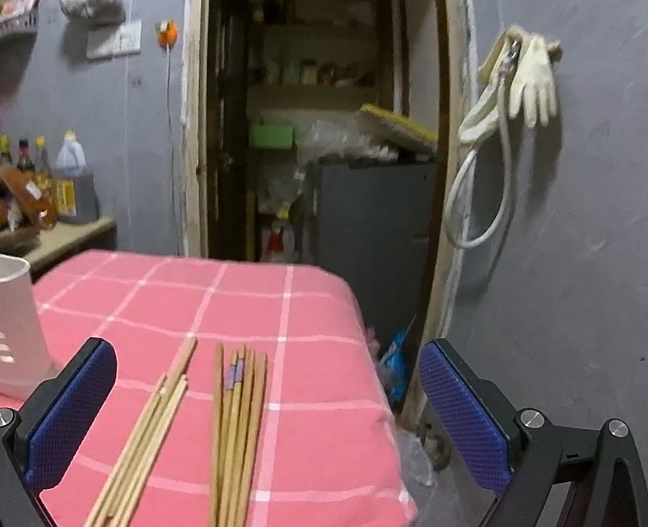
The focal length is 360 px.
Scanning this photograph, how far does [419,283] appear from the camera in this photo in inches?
55.86

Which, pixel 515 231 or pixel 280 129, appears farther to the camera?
pixel 280 129

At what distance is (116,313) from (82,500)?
10.88 inches

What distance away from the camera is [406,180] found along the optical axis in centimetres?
129.3

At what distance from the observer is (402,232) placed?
4.411ft

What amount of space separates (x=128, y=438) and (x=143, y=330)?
0.171 meters

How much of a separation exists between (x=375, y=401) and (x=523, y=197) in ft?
2.327

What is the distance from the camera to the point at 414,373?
1190mm

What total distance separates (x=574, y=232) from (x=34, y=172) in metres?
1.384

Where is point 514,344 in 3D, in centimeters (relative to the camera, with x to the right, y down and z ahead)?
(48.7, 20.7, 80.6)

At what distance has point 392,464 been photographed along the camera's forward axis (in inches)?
9.76

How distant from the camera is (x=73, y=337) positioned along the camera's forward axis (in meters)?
0.340

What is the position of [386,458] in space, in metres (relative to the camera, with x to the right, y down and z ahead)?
(0.055, 0.154, 0.254)

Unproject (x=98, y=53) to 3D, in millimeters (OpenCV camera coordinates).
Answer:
(-591, -569, 708)

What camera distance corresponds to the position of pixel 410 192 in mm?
1309

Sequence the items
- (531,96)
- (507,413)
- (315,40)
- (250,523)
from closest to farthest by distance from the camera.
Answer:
(507,413)
(250,523)
(531,96)
(315,40)

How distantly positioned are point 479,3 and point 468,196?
0.549 metres

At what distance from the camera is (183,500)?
0.641ft

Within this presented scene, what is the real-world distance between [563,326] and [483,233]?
336 mm

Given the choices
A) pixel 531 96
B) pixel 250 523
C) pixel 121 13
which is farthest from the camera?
pixel 121 13

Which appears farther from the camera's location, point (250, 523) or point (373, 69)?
point (373, 69)

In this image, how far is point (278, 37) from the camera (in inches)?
73.52
